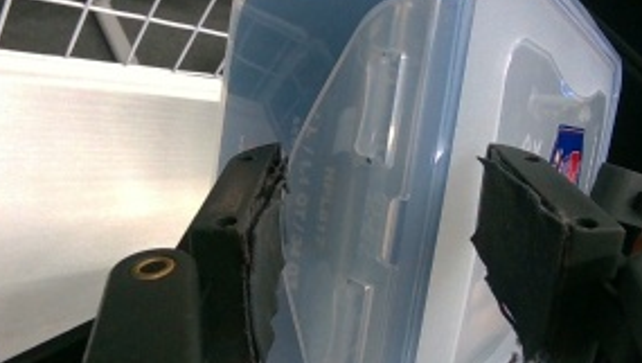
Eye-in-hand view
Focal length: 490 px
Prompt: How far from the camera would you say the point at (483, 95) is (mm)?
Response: 128 mm

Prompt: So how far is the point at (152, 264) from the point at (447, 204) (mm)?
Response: 60 mm

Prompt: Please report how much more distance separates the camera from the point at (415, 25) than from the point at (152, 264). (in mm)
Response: 22 mm

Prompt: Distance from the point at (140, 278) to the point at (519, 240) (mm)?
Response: 61 mm

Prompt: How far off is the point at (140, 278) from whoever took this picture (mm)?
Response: 67 mm

